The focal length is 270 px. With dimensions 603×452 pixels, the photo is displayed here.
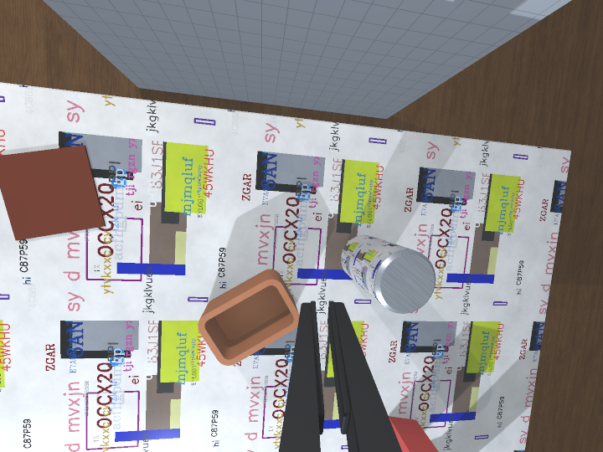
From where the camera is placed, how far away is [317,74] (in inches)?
30.07

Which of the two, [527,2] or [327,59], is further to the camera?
[327,59]

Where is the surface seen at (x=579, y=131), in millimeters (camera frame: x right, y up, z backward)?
(1278, 434, -1240)

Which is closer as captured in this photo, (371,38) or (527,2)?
(527,2)

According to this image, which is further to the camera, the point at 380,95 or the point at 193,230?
the point at 380,95

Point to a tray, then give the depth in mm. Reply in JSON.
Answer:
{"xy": [249, 317], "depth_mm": 368}

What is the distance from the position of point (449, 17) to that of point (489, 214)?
15.09 inches

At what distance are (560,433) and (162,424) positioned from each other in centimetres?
201.8

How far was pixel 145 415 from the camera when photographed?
1.191ft

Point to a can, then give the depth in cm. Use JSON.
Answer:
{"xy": [389, 273], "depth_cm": 26.3}

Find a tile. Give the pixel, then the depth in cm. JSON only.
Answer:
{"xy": [49, 192], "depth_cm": 31.8}

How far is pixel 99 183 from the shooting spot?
32.7 centimetres

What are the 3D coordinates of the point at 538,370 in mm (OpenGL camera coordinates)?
(1180, -718, -1339)

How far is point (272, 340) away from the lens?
32.9 cm

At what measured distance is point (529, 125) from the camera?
1.20 metres

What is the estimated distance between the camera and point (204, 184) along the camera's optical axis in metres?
0.35

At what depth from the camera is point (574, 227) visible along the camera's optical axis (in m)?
1.29

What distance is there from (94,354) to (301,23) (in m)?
0.67

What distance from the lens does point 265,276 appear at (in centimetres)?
33.8

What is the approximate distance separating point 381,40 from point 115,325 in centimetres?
71.4
